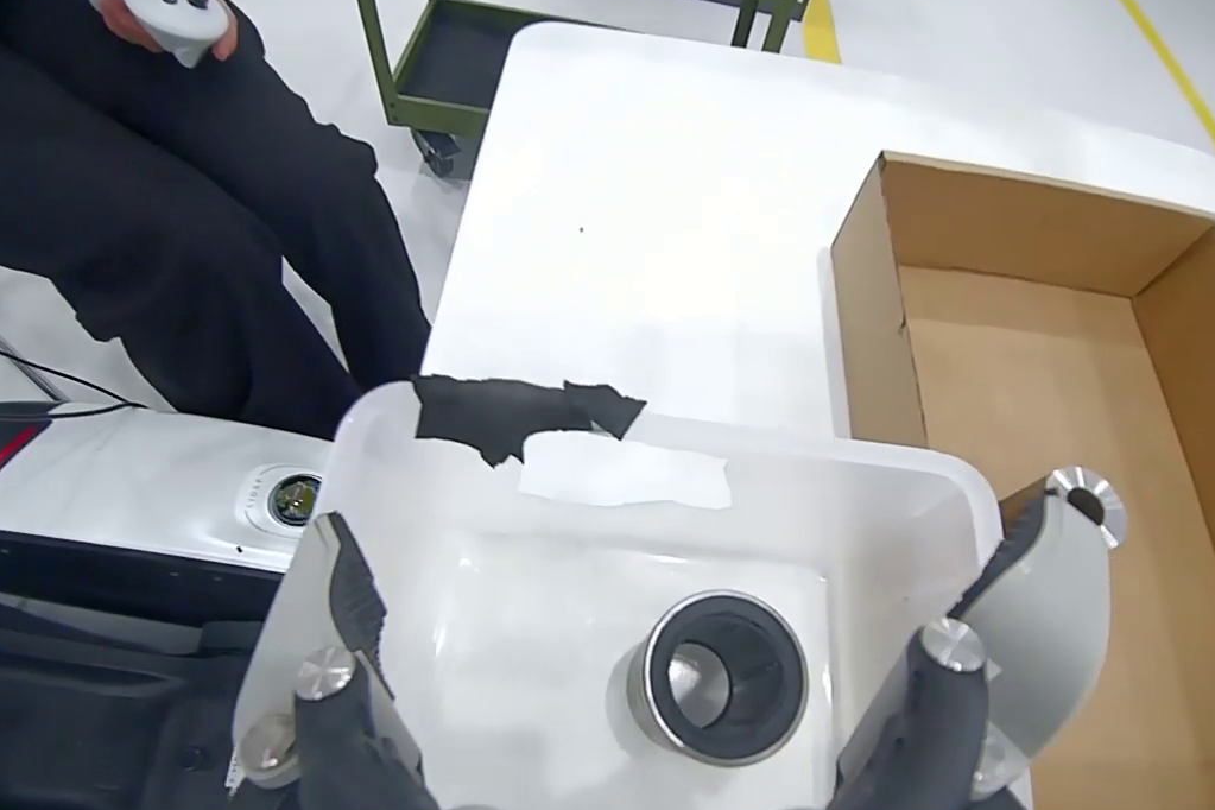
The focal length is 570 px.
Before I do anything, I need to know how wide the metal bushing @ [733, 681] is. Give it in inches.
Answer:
About 2.1 inches, judging by the image.
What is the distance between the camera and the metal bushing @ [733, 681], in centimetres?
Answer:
About 19.3 centimetres.
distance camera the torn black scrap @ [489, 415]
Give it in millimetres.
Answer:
Estimated at 170 millimetres.
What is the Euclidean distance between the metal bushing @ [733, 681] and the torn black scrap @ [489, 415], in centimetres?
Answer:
Around 11.9 centimetres.
